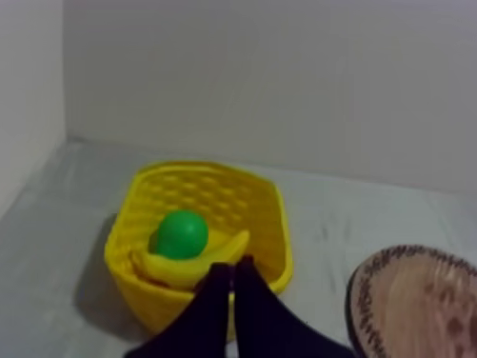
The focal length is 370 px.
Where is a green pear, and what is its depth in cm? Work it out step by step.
Location: (179, 233)
Edges: (158, 227), (207, 243)
Apparent size = sqrt((207 - 158)**2 + (243 - 227)**2) = 52 px
Physical size ~ 6.5 cm
Distance = focal length * physical size / apparent size = 370 * 6.5 / 52 = 46.2 cm
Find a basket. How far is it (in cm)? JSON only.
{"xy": [256, 205], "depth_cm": 49.1}
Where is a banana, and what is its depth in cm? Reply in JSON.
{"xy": [188, 263], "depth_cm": 43.5}
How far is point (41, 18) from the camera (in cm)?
52.8
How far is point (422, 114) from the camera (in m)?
0.657
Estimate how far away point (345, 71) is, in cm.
63.3
